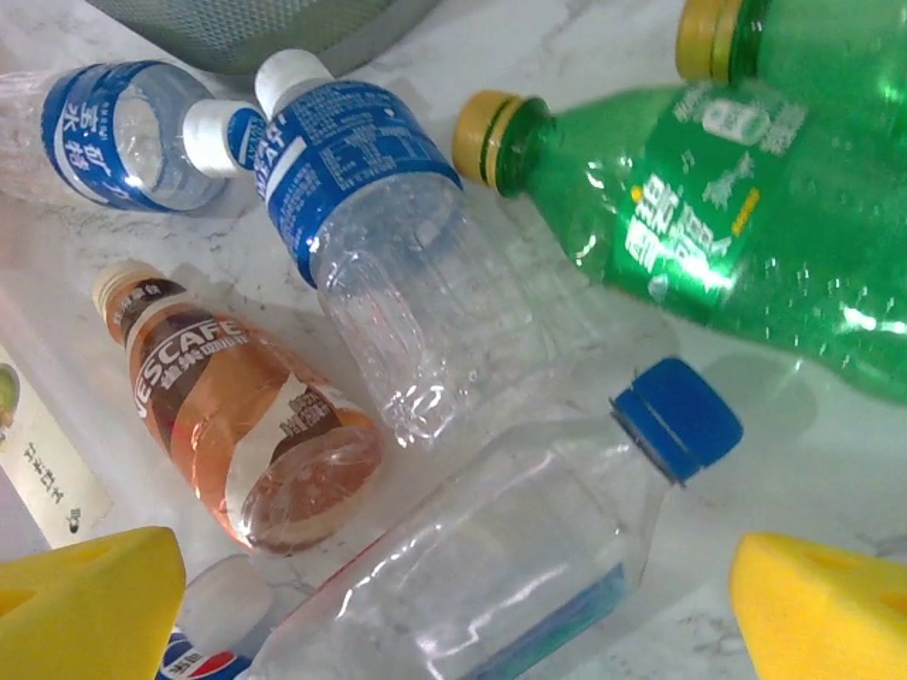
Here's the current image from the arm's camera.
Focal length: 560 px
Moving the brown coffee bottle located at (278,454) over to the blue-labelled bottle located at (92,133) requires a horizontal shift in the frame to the left.
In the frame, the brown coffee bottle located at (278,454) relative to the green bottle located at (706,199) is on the left.
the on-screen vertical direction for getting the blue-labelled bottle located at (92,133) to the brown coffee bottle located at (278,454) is down
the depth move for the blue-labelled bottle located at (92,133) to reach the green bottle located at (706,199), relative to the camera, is closer
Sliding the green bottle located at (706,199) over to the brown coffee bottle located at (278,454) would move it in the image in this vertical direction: down.
